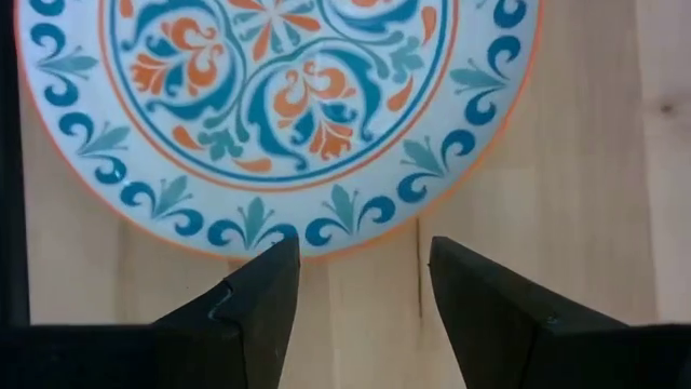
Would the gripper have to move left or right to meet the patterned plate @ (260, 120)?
Left
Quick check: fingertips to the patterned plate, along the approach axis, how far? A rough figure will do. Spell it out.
Five centimetres
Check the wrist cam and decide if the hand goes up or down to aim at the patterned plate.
Up
